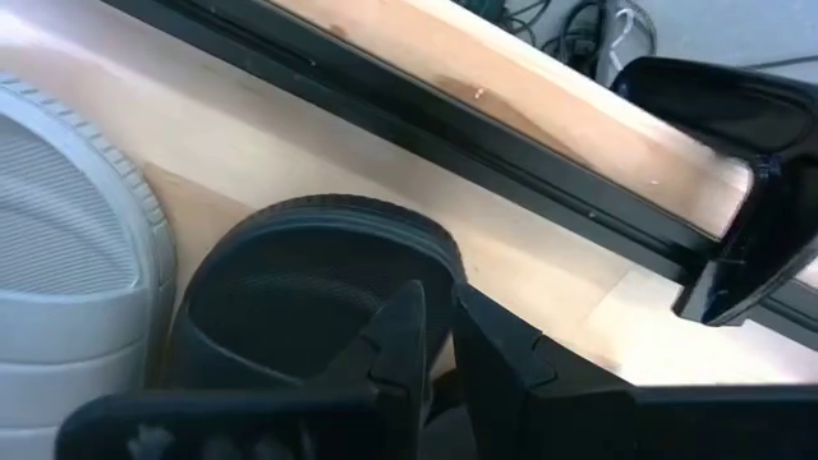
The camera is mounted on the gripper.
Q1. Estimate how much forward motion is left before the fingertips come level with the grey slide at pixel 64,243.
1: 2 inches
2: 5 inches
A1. 1

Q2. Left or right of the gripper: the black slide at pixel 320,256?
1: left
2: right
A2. 1

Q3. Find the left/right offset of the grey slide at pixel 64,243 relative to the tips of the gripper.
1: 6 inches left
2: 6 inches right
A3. 1

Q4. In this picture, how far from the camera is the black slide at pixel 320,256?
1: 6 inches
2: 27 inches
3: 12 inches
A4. 1

